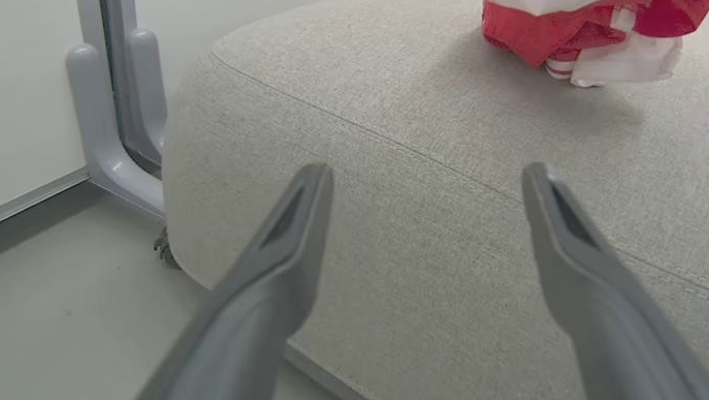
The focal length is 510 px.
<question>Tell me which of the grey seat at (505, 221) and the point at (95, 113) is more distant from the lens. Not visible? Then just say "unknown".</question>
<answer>the point at (95, 113)</answer>
